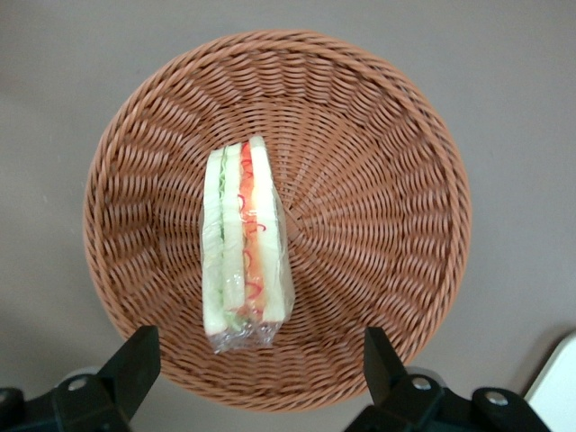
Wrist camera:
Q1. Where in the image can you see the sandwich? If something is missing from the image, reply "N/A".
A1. [243, 243]

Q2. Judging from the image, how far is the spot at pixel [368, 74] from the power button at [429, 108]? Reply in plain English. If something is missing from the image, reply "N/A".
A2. N/A

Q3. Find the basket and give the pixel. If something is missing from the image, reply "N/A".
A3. [378, 225]

